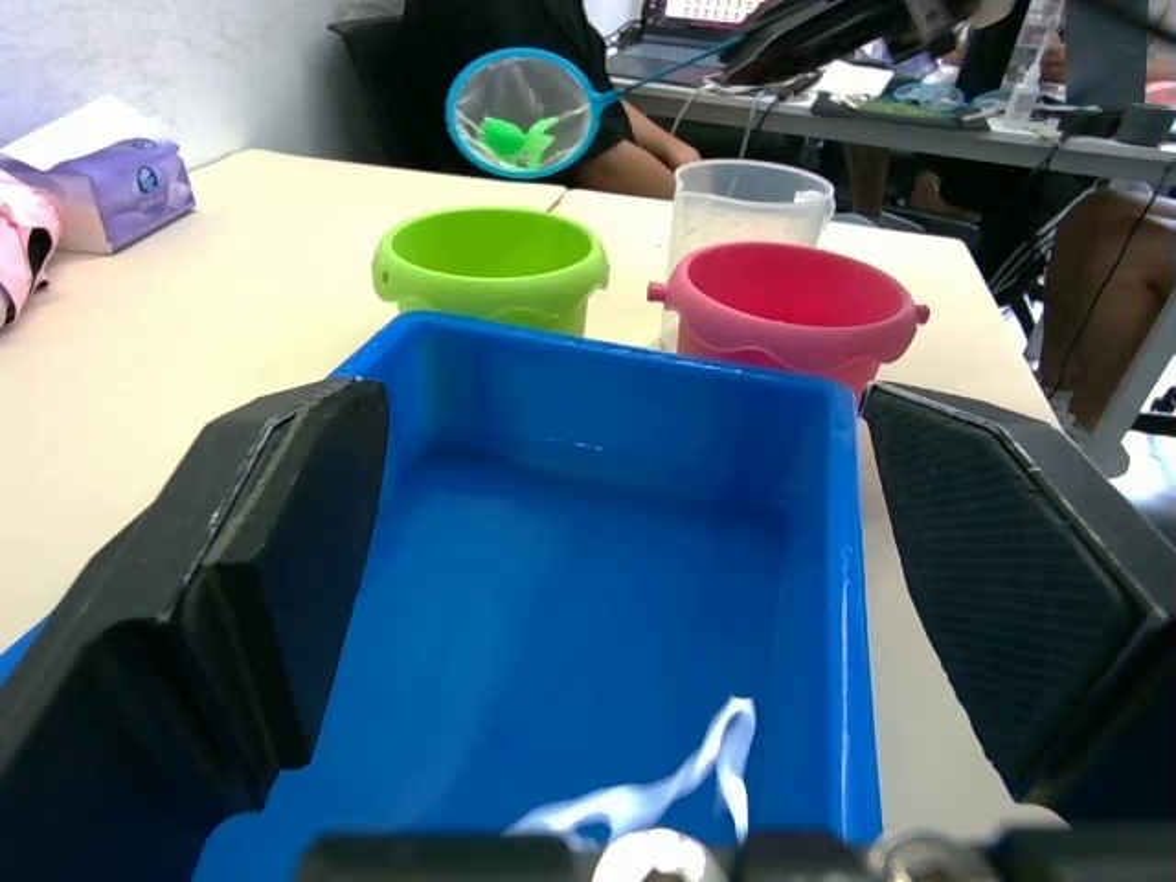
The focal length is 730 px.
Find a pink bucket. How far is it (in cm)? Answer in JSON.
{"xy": [768, 289], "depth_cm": 39.7}
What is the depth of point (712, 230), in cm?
41.1
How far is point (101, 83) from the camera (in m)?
0.663
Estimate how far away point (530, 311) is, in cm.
32.0
